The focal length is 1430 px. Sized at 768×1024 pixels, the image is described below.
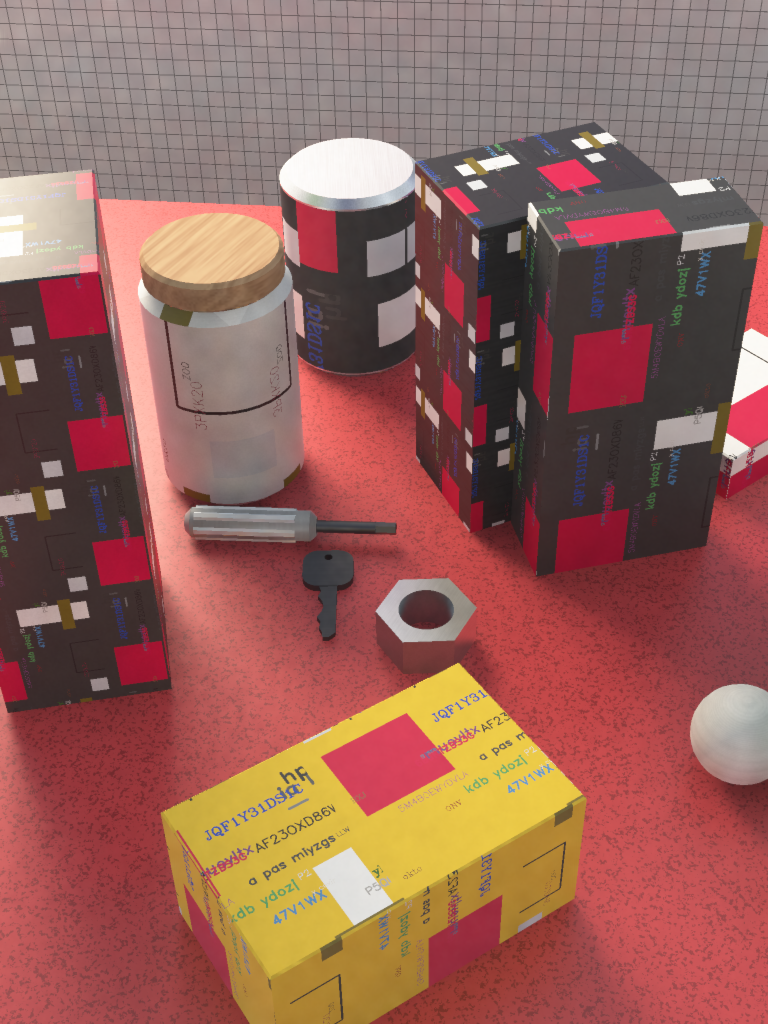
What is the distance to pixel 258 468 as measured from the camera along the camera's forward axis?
693 millimetres

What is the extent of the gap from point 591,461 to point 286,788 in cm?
21.5

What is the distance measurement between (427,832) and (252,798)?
2.46 inches

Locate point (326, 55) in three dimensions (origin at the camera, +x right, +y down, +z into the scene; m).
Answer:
(-0.043, -0.345, 1.079)

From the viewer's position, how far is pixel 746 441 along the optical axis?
701 mm

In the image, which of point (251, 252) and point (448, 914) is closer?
point (448, 914)

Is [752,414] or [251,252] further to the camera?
[752,414]

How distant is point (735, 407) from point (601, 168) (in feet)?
0.54

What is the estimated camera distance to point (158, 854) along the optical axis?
1.825ft

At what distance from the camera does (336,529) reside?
683mm

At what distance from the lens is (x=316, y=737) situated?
519 millimetres

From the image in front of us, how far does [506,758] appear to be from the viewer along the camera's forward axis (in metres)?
0.51

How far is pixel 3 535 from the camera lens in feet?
1.80

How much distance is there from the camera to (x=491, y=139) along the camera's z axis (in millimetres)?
1109

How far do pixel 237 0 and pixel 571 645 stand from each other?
638 mm

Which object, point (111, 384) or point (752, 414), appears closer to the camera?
point (111, 384)

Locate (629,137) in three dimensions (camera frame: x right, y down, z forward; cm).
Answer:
(18.8, -28.7, 109.5)
